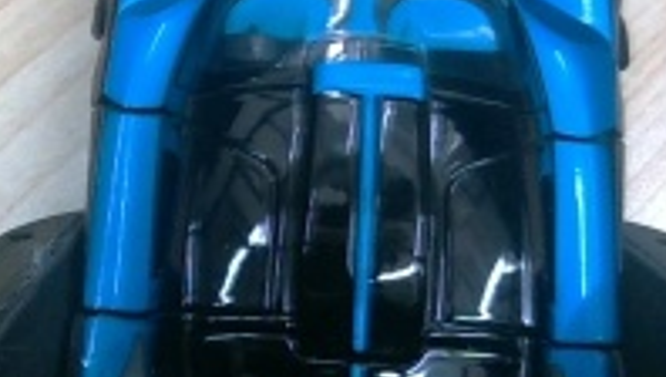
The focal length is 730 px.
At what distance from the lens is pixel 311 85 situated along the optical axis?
76 millimetres

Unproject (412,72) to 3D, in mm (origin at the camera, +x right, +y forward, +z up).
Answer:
(8, 78, 12)

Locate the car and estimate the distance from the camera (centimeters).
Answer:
(358, 173), 7.4 centimeters

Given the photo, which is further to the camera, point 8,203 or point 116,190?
point 8,203

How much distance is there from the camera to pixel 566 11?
8.3 centimetres

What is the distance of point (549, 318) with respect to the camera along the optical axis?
0.253ft

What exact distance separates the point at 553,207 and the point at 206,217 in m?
0.04

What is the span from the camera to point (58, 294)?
0.250 feet

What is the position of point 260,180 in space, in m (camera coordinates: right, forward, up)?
(-0.008, 0.075, 0.001)

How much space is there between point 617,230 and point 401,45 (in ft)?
0.10

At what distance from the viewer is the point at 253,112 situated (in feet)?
0.25

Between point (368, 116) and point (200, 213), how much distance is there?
0.02 metres

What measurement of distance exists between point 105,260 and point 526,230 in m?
0.04

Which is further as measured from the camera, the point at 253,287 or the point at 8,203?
the point at 8,203

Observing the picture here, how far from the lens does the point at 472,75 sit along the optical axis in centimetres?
7.9

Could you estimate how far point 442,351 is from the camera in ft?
0.24

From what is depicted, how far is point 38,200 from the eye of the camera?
0.350 feet
